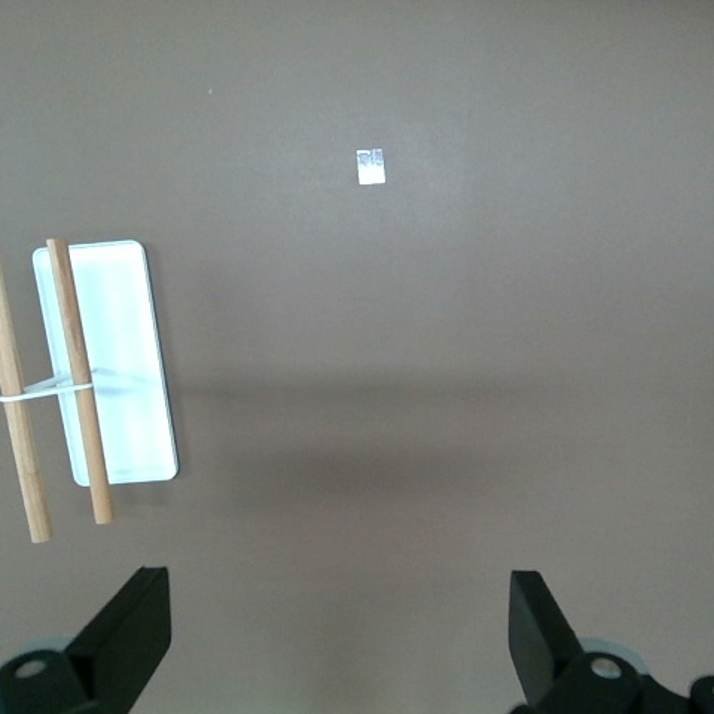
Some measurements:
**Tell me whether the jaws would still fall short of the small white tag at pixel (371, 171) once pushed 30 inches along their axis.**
No.

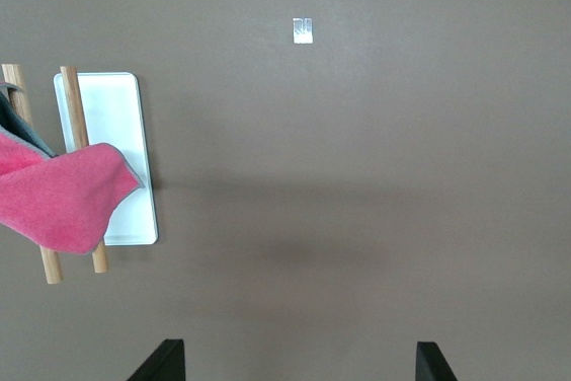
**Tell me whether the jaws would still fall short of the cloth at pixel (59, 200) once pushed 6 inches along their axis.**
Yes.

